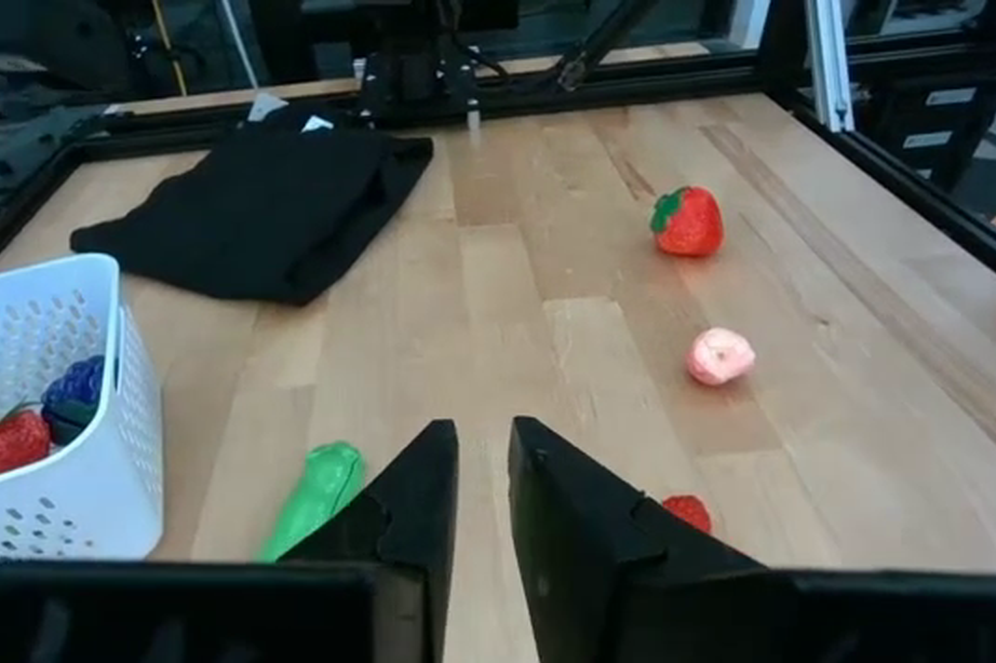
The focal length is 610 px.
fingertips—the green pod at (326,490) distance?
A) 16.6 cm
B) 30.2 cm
A
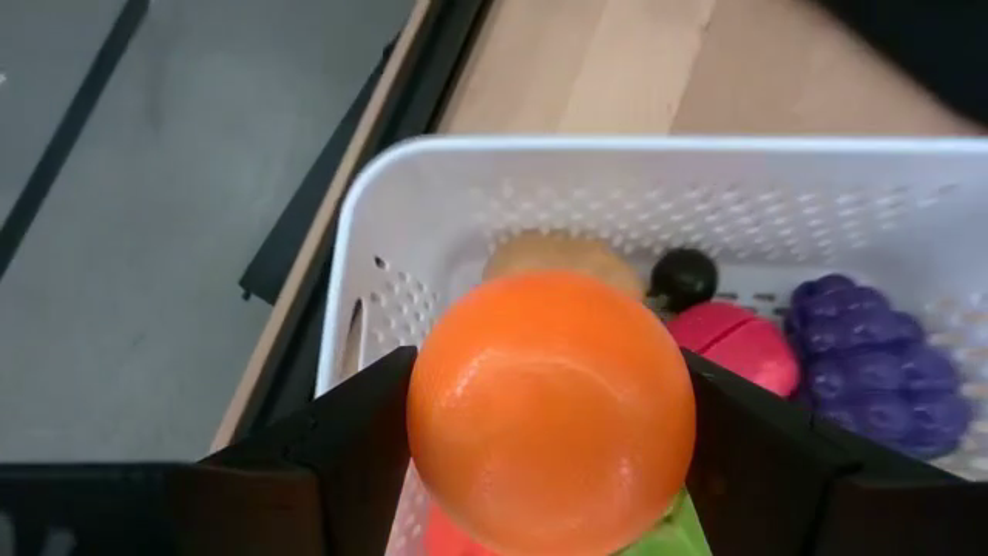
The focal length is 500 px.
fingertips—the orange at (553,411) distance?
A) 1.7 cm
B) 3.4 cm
B
